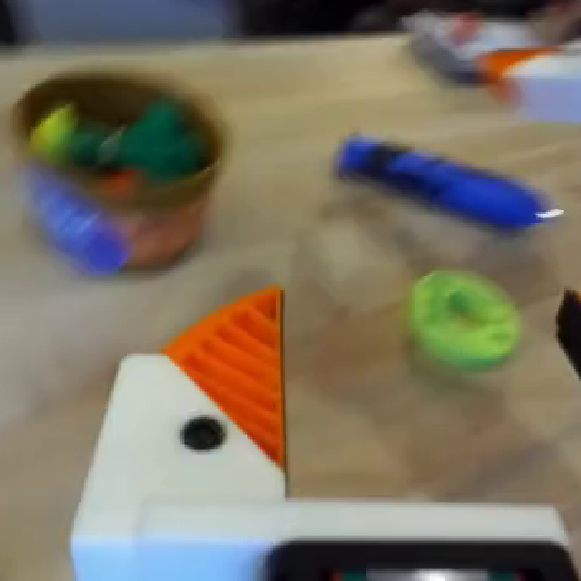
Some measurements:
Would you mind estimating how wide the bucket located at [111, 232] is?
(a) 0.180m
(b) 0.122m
(b)
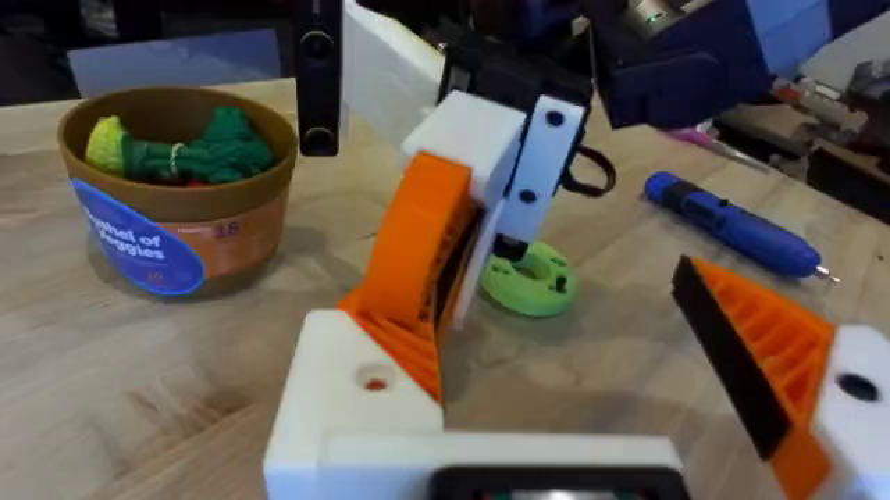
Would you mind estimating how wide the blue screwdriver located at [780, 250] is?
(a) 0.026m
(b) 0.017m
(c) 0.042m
(c)
